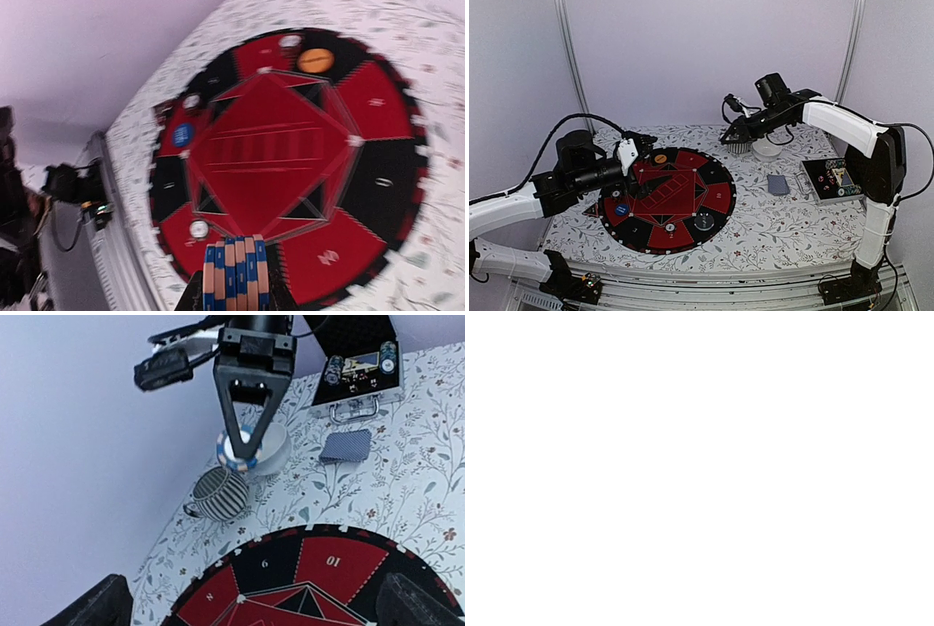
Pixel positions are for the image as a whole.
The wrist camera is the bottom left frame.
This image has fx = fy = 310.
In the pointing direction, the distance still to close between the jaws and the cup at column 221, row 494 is 38 cm.
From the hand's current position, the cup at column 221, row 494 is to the left.
